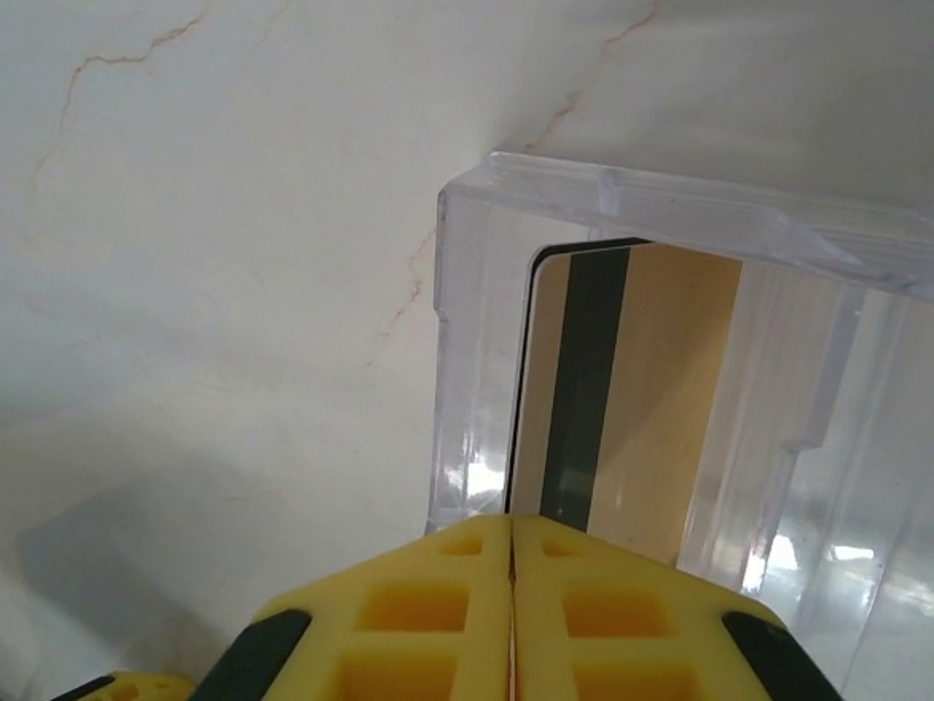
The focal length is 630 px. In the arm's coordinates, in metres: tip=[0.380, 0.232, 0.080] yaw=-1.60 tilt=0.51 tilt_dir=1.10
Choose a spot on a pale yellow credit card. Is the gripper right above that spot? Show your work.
Pale yellow credit card: pixel (638, 383)
Spot straight below the gripper: (554, 496)
Error right in the picture ≈ 0.008 m
Error up in the picture ≈ 0.016 m
Picture right, in the arm's axes = (cos(yaw), sin(yaw)) = (cos(-1.60), sin(-1.60)) = (-0.029, -1.000)
Picture up, in the arm's axes = (-sin(yaw), cos(yaw)) = (1.000, -0.029)
Move = error right · picture right + error up · picture up = 0.008 · (-0.029, -1.000) + 0.016 · (1.000, -0.029) = (0.016, -0.008) m
New position = tip + move = (0.380, 0.232) + (0.016, -0.008) = (0.396, 0.224) m
Distance to move = √(0.016² + (-0.008)²) = 0.018 m
Lined up (within 0.02 m)? 0.018 < 0.02, so yes
